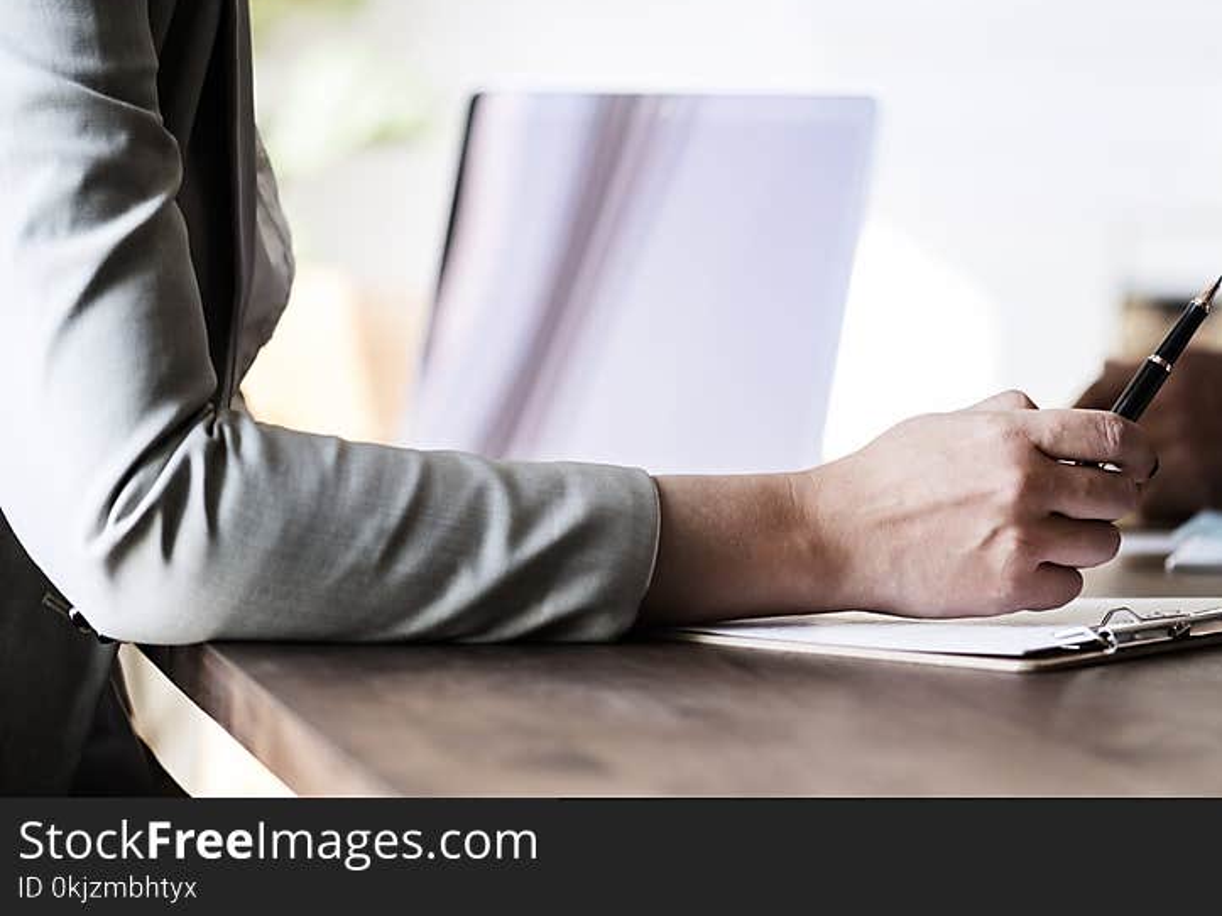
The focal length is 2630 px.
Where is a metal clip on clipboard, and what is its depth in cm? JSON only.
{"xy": [1170, 626], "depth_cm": 129.3}
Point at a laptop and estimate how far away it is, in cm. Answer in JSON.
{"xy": [644, 279], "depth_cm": 169.2}
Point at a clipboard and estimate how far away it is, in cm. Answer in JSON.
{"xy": [1058, 658], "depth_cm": 122.6}
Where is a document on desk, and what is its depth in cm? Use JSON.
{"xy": [965, 632], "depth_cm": 127.0}
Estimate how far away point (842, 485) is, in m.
1.277
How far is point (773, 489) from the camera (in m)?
1.279
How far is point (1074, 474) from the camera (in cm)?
125.9
